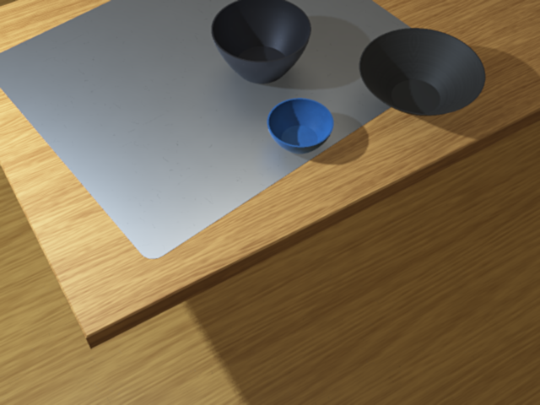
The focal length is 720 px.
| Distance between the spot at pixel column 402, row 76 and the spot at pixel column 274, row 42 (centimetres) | 18.6cm |
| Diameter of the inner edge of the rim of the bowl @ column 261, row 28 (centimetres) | 12.8cm |
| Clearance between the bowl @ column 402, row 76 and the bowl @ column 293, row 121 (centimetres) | 5.5cm |
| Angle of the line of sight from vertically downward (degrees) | 37° |
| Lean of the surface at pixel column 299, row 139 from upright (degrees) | 90° |
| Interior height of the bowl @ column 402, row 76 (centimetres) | 4.9cm |
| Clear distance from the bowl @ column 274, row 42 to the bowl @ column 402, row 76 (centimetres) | 7.1cm |
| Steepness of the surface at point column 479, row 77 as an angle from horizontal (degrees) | 50° |
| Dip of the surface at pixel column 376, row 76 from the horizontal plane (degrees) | 46° |
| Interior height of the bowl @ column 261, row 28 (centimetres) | 6.3cm |
